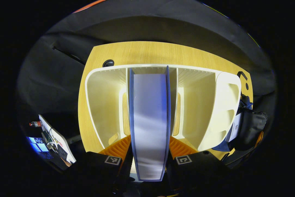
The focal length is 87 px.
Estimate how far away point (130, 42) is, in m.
0.305
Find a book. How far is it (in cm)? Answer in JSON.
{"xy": [150, 120], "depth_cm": 10.0}
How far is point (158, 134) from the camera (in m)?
0.098
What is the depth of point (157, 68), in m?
0.122
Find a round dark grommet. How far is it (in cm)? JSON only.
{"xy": [108, 63], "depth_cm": 30.3}
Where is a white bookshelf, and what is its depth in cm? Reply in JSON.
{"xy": [101, 104], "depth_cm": 17.8}
